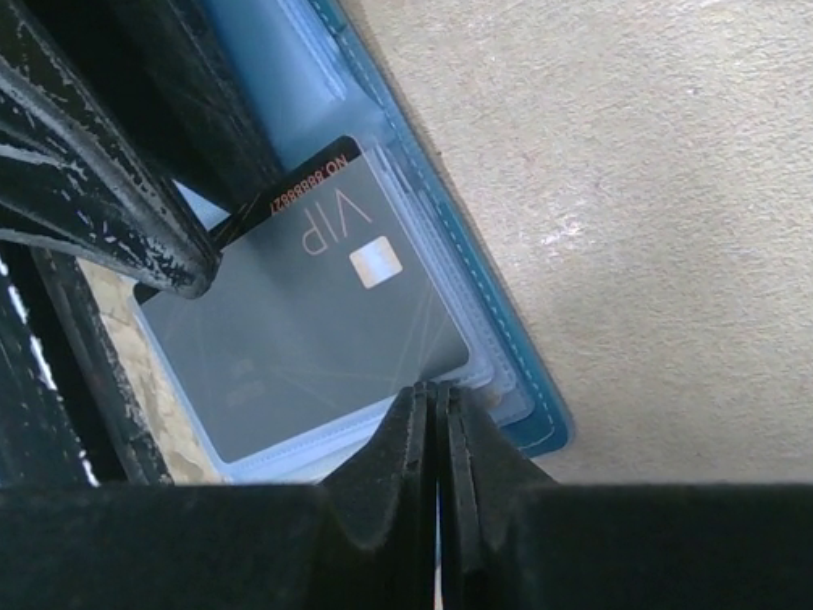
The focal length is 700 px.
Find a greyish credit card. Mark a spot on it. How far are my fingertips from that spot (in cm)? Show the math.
Where the fingertips would meet: pixel (437, 420), depth ≈ 14.6 cm
Greyish credit card: pixel (319, 327), depth ≈ 16.3 cm
Forward = object depth - fingertip depth = 16.3 - 14.6 = 1.7 cm
Right of the fingertips ≈ -2.8 cm
Down from the fingertips ≈ -1.7 cm
Total distance = sqrt(forward^2 + right^2 + down^2) = sqrt(1.7^2 + (-2.8)^2 + (-1.7)^2) = 3.7 cm
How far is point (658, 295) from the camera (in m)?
0.136
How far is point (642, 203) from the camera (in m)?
0.133
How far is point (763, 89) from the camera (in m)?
0.119
